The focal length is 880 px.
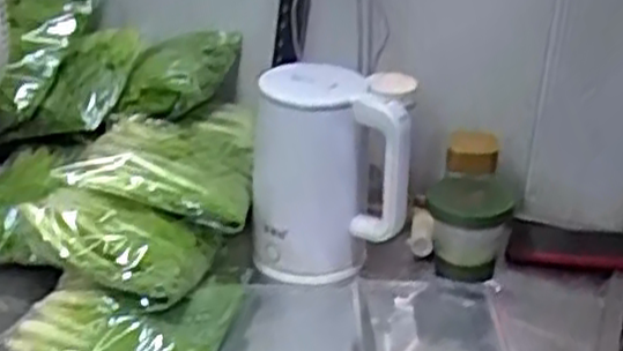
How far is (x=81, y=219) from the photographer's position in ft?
3.083

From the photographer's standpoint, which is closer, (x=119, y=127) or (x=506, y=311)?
(x=506, y=311)

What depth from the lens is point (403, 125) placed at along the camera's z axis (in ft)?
3.233

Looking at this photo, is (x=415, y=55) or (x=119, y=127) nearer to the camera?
(x=119, y=127)

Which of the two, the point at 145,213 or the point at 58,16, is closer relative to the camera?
the point at 145,213

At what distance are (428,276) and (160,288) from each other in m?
0.334

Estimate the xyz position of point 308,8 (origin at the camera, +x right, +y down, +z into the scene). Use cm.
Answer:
(-0.5, -22.7, 119.0)

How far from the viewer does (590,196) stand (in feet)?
3.676

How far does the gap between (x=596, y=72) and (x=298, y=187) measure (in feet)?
1.324

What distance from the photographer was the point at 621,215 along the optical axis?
3.671ft

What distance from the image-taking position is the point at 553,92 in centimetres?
111.0

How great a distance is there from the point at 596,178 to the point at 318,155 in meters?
0.380

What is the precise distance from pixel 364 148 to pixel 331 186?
65 mm

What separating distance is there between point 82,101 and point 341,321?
1.426 feet

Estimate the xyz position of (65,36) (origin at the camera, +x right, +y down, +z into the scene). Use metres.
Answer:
(-0.331, -0.187, 1.183)

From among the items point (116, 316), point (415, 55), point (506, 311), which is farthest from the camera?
point (415, 55)

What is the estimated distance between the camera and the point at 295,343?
96.9 cm

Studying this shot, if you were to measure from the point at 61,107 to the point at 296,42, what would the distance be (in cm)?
32.6

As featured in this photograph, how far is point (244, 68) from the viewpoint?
1.257 metres

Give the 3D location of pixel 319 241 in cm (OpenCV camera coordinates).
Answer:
(1.0, 7.9, 104.5)

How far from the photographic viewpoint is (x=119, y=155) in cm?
100.7

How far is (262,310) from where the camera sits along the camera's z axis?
1.000 m

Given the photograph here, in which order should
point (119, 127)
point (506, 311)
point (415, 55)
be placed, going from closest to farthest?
point (506, 311) < point (119, 127) < point (415, 55)
